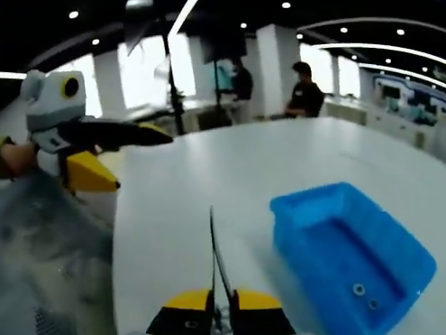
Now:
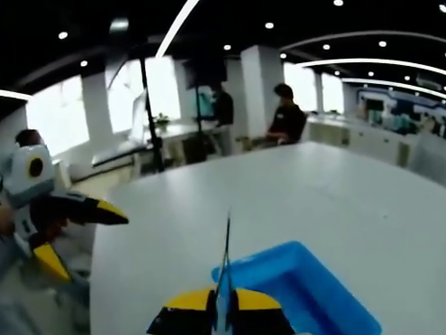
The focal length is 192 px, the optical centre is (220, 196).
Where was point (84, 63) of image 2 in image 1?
[96, 41]
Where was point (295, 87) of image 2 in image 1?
[312, 66]
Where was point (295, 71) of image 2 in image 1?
[312, 53]
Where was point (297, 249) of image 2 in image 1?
[347, 190]
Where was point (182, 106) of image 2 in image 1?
[197, 82]
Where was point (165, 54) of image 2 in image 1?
[179, 31]
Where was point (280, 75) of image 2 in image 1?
[297, 55]
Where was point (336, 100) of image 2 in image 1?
[353, 84]
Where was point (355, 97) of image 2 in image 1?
[372, 83]
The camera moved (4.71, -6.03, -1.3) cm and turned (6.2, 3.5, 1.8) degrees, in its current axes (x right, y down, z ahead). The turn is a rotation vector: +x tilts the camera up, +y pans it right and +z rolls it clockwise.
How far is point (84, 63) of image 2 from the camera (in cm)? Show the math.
In image 1: (96, 41)
Lens distortion: too large to triangulate
Estimated depth ≈ 254.0 cm
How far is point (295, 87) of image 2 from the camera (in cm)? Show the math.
In image 1: (312, 66)
Lens distortion: too large to triangulate
Estimated depth ≈ 448.3 cm
